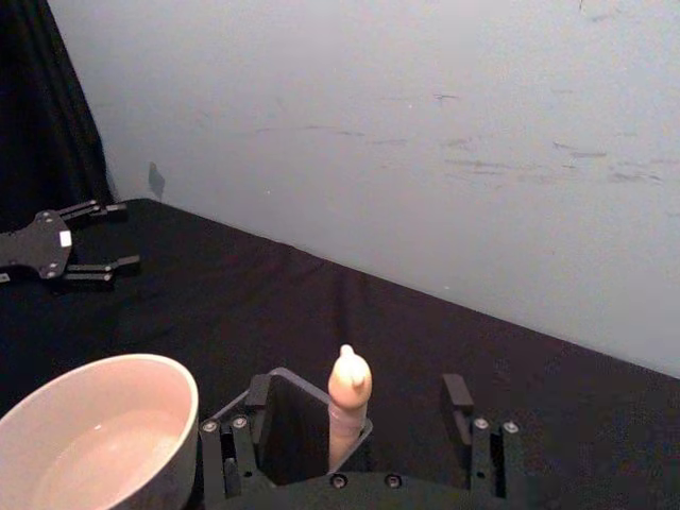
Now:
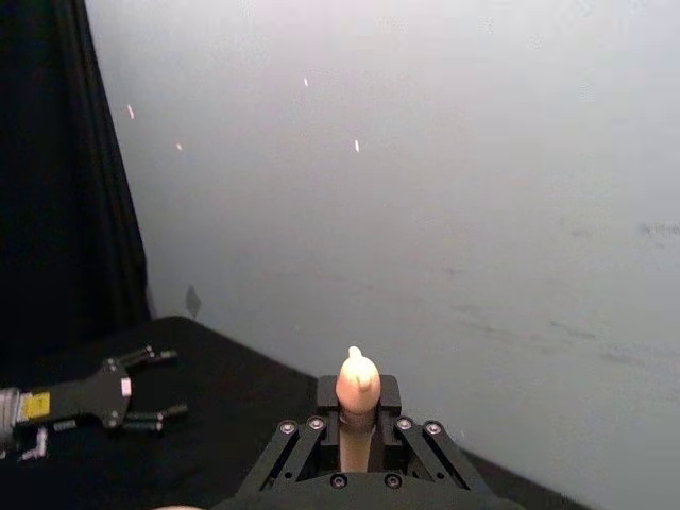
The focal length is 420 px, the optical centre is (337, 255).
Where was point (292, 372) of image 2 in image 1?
[266, 241]
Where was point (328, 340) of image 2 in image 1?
[302, 202]
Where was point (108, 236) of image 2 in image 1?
[51, 109]
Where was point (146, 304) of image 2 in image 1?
[107, 187]
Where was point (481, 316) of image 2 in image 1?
[473, 148]
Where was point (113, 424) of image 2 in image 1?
[51, 275]
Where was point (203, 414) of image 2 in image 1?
[170, 283]
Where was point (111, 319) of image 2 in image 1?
[70, 205]
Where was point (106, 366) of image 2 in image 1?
[41, 218]
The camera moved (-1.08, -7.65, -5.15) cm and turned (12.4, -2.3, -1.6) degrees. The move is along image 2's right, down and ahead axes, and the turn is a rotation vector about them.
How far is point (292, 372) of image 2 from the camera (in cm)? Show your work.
Same point in image 1: (266, 241)
Lens distortion: small
Corrected for the turn = (266, 241) rotated by (-12.4, 2.3, 1.6) degrees = (281, 331)
Parallax in y = 331 − 372 = -41 px
Pixels from centre = 331 − 255 = 76 px
Depth = (focal length × move down − pixels from centre × move ahead) / parallax = (420 × (-7.65) − 76 × (-5.15)) / (-41) = (-3213 − (-391.4)) / (-41) = -2821.6 / (-41) = 68.8 cm
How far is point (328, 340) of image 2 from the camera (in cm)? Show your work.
Same point in image 1: (302, 202)
Lens distortion: small
Corrected for the turn = (302, 202) rotated by (-12.4, 2.3, 1.6) degrees = (319, 293)
Parallax in y = 293 − 340 = -47 px
Pixels from centre = 293 − 255 = 38 px
Depth = (focal length × move down − pixels from centre × move ahead) / parallax = (420 × (-7.65) − 38 × (-5.15)) / (-47) = (-3213 − (-195.7)) / (-47) = -3017.3 / (-47) = 64.2 cm
